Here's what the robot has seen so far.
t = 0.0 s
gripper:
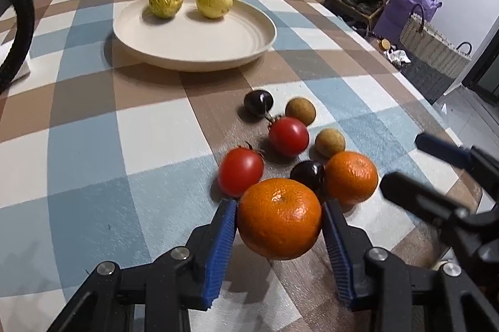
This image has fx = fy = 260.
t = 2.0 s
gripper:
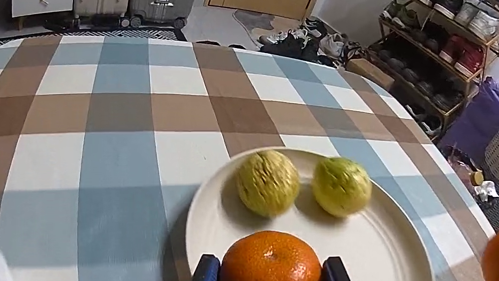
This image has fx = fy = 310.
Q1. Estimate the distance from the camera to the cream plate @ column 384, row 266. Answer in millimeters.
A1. 245mm

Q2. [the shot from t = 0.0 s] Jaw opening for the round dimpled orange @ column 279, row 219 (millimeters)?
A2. 39mm

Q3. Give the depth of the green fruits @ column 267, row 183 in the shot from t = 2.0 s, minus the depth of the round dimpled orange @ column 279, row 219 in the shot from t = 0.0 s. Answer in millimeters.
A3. 104mm

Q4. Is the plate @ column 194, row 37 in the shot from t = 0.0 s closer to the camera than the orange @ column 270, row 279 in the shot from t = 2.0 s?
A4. no

